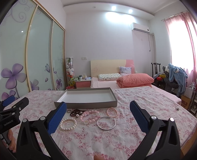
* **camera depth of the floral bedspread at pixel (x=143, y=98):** 39 cm
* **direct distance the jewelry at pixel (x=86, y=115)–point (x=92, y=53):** 229 cm
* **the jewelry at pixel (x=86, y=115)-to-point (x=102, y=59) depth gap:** 210 cm
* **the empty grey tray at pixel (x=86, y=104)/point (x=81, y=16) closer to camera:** the empty grey tray at pixel (x=86, y=104)
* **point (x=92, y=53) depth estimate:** 234 cm
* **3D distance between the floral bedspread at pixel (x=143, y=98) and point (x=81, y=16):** 305 cm
